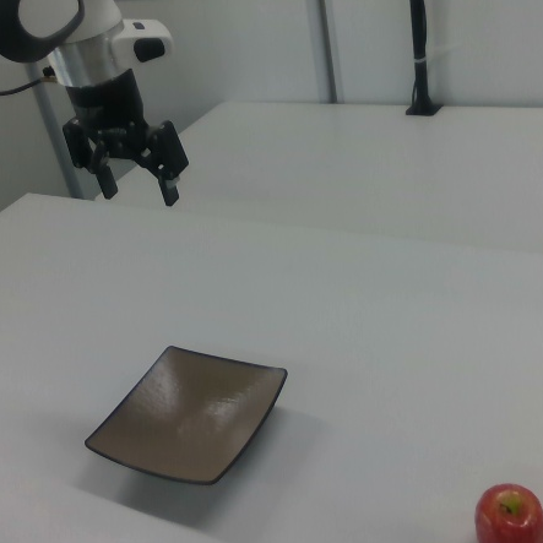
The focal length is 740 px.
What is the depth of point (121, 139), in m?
0.843
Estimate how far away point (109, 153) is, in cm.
87.2
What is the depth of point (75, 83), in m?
0.779
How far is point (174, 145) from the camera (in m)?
0.840
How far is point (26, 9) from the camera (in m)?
0.658
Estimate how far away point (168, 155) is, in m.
0.832
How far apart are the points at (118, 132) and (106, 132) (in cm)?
1.8
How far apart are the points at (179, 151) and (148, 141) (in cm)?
3.9
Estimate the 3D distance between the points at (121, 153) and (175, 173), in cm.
7.2
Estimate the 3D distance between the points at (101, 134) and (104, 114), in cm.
5.6
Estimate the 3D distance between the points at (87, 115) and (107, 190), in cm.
13.2
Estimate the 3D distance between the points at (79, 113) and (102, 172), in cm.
10.8
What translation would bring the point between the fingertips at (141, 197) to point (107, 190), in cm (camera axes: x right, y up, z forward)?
-4.4, 1.0, 0.6
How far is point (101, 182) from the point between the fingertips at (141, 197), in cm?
5.3
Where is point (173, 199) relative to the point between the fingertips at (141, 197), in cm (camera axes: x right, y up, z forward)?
4.3, -0.4, -3.3
